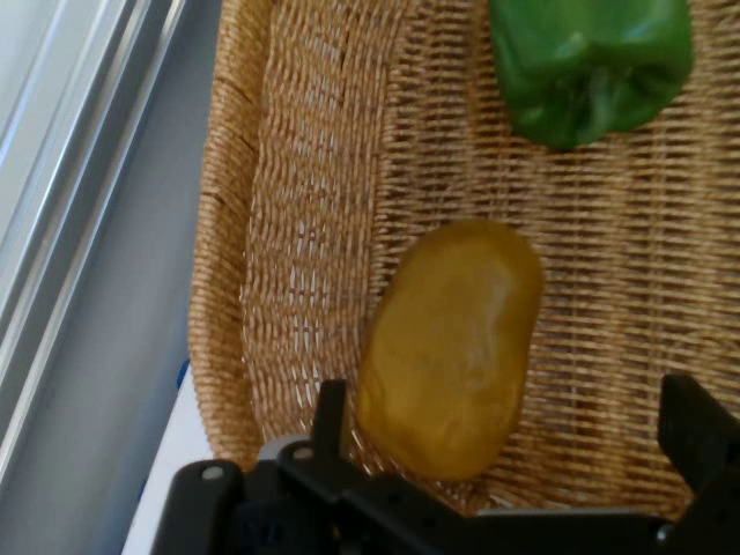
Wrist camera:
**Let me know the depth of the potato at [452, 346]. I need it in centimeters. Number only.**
23

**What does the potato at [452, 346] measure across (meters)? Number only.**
0.06

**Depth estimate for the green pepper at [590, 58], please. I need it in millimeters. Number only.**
229

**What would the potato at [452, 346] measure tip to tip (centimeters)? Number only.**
9

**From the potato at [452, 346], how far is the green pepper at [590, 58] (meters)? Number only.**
0.10

